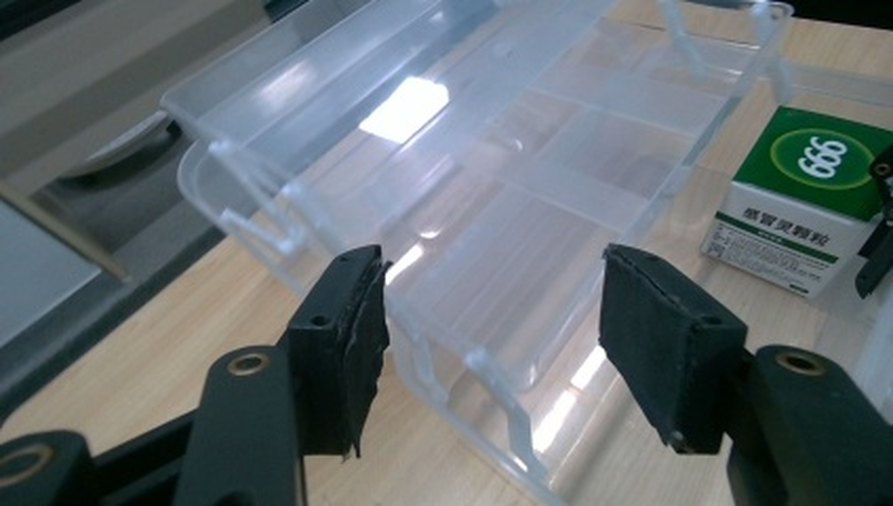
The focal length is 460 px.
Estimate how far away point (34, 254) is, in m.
1.11
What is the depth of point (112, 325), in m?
1.21
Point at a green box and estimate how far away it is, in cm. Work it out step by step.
Position in the image: (805, 199)
Opposite edges: (769, 280), (842, 118)
Size in the image = sqrt((842 - 769)**2 + (280 - 118)**2) = 178 px
Real size ~ 11.1 cm
Distance from the camera = focal length * real size / size in the image = 460 * 11.1 / 178 = 28.7 cm
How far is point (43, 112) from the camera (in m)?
1.03
